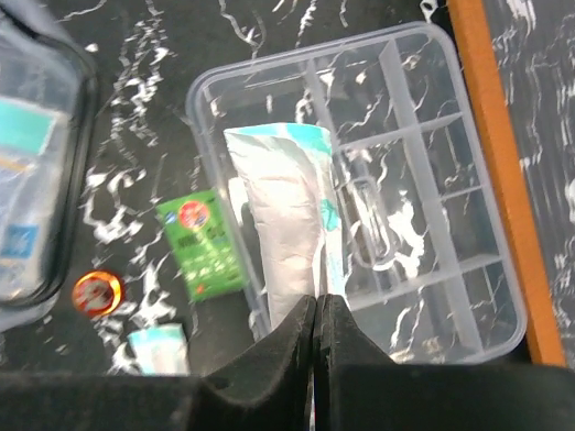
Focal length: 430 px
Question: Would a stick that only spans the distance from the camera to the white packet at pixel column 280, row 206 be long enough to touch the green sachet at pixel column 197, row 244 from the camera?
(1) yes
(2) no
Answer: (2)

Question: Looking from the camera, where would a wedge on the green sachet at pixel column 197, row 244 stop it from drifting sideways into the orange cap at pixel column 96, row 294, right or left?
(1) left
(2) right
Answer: (1)

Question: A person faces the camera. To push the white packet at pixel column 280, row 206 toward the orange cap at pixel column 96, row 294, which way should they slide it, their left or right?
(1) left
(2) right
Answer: (2)

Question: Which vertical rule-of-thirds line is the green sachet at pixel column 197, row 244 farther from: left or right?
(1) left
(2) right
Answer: (2)

